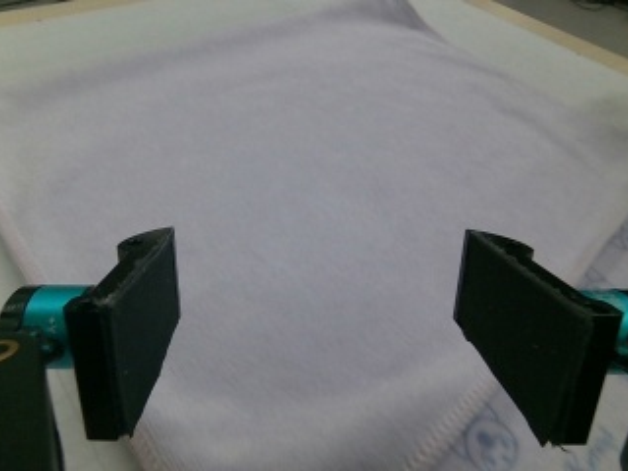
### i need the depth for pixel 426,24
41.0 centimeters from the camera.

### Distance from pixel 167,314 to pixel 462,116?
My estimate is 27.6 centimeters.

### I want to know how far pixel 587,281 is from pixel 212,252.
About 18.2 centimeters apart.

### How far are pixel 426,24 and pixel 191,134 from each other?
I get 28.1 centimeters.

